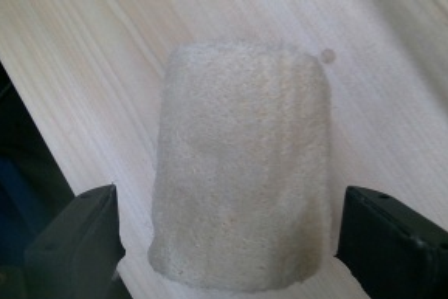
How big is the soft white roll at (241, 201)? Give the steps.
Actual size ≈ 7.5 cm
Edges: (236, 290), (251, 42)
Apparent size = √((251 - 236)² + (290 - 42)²) = 248 px
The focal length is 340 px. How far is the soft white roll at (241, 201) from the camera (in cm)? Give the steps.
Distance from the camera = focal length × actual size / apparent size = 340 × 7.5 / 248 = 10.3 cm
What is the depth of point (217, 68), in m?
0.102
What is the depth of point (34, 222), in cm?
26.8
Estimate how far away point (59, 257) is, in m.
0.065
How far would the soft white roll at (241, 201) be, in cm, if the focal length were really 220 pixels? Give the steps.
Distance from the camera = focal length × actual size / apparent size = 220 × 7.5 / 248 = 6.7 cm
